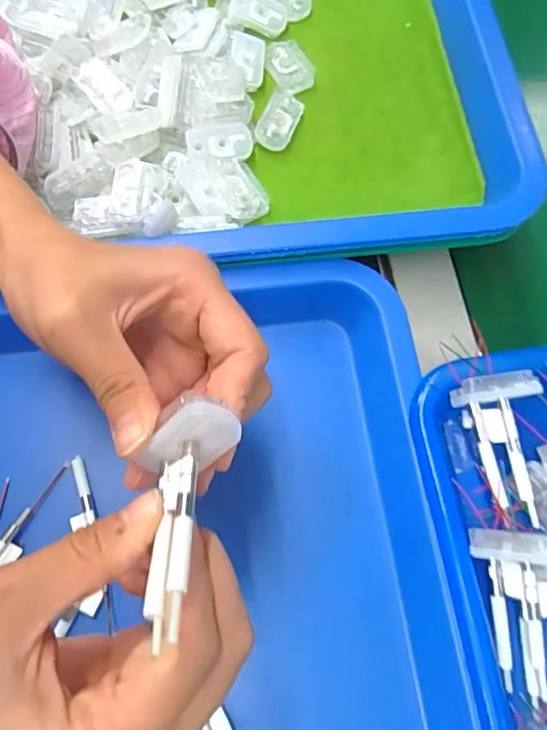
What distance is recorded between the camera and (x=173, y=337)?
0.683 ft

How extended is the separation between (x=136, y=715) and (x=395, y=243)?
22.7cm

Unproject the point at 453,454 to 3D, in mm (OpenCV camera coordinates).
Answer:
(87, 43, 277)

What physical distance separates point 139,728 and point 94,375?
0.099 meters

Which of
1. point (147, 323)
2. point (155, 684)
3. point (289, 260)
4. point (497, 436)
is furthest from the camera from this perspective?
point (289, 260)

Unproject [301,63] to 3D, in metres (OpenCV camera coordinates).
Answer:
(0.017, -0.185, 0.334)

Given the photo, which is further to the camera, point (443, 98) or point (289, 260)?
point (443, 98)

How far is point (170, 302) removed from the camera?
0.193 metres

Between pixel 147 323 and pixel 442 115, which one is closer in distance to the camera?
pixel 147 323

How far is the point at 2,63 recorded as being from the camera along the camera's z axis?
0.824 feet

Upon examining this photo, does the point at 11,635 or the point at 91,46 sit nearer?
the point at 11,635

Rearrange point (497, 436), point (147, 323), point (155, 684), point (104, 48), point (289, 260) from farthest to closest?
point (104, 48)
point (289, 260)
point (497, 436)
point (147, 323)
point (155, 684)

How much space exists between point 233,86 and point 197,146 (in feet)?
0.124

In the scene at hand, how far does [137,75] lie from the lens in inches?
12.16

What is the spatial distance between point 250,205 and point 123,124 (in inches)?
3.32

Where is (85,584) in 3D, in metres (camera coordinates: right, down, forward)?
(-0.054, 0.062, 0.155)

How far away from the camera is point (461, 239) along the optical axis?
288 millimetres

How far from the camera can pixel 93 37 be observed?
31.6 cm

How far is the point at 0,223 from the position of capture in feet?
0.682

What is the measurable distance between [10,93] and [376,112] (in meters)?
0.207

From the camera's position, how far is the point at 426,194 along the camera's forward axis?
1.054 feet

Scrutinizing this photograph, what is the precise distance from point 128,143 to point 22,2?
12.9cm

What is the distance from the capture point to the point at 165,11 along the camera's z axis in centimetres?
33.0
